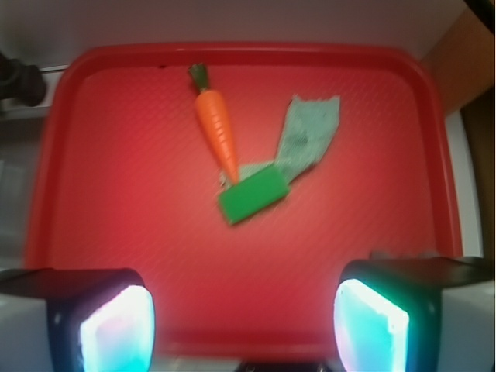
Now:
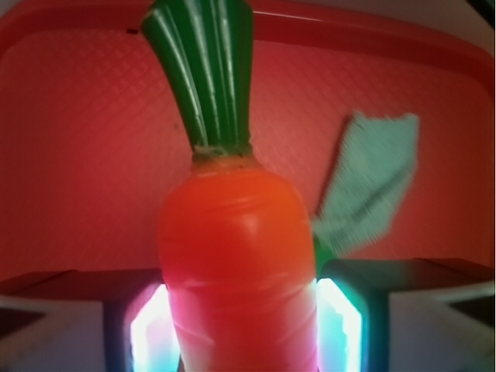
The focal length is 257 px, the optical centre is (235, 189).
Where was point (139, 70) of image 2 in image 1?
[165, 86]
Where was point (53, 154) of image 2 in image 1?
[114, 133]
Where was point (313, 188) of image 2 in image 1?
[272, 146]
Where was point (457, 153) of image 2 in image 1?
[379, 119]
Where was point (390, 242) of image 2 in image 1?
[333, 182]
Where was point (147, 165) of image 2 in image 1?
[168, 137]
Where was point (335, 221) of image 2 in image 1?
[283, 159]
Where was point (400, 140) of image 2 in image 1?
[328, 113]
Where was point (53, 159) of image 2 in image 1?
[114, 136]
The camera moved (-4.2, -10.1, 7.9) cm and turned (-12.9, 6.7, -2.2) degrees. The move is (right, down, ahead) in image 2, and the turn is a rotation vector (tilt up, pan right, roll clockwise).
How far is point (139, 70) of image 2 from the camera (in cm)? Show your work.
Same point in image 1: (165, 86)
Lens distortion: small
Corrected for the turn = (165, 86) rotated by (12.9, -6.7, 2.2) degrees = (125, 0)
Parallax in y = 0 - 70 = -70 px
Pixels from centre = 0 - 189 = -189 px
Depth = (focal length * move down - pixels from centre * move ahead) / parallax = (257 * (-10.1) - (-189) * 7.9) / (-70) = (-2595.7 - (-1493.1)) / (-70) = -1102.6 / (-70) = 15.8 cm
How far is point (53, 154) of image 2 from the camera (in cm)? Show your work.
Same point in image 1: (114, 133)
Lens distortion: too large to triangulate
Depth: about 15.5 cm
